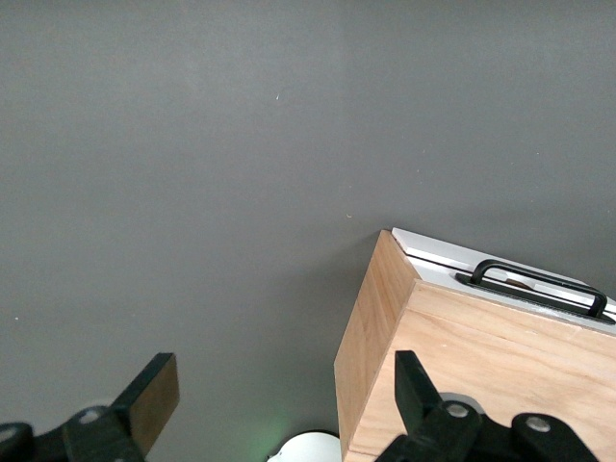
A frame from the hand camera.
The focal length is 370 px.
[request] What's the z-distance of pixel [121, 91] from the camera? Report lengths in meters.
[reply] 0.533 m.
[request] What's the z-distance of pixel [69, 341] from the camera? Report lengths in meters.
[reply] 0.646 m.
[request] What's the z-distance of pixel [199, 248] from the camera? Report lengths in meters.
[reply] 0.599 m.
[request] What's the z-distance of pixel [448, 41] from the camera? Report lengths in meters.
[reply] 0.514 m.
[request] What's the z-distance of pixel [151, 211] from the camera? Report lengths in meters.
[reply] 0.582 m.
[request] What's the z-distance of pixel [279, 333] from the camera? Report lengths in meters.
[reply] 0.641 m.
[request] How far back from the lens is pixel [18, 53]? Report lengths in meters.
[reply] 0.519 m.
